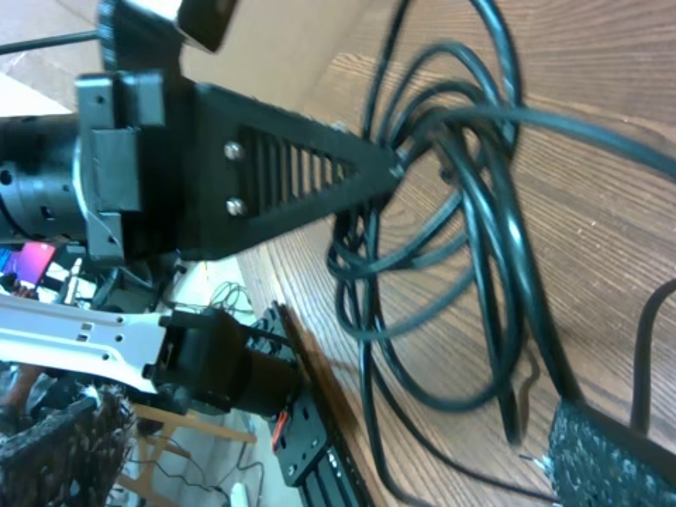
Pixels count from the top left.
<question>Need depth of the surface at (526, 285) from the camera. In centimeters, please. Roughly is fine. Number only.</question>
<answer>11</answer>
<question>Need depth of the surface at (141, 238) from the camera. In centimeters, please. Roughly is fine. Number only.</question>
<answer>16</answer>
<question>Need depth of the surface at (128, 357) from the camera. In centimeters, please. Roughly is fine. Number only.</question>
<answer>40</answer>
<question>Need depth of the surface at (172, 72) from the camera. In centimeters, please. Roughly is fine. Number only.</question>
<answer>15</answer>
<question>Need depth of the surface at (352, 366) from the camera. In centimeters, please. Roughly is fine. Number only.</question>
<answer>47</answer>
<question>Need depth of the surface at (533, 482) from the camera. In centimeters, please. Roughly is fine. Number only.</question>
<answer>29</answer>
